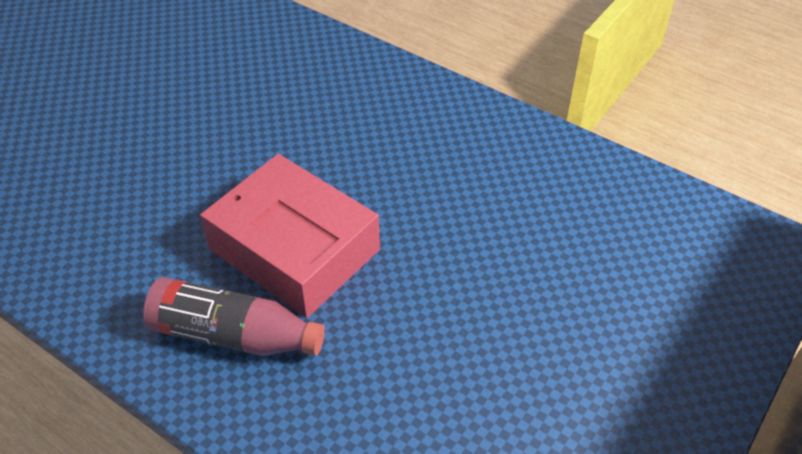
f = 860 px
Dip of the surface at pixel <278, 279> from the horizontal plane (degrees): 90°
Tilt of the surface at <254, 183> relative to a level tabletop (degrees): 0°
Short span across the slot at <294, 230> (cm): 4 cm
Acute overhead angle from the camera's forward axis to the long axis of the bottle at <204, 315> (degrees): 75°
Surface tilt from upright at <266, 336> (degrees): 37°
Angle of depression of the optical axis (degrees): 49°
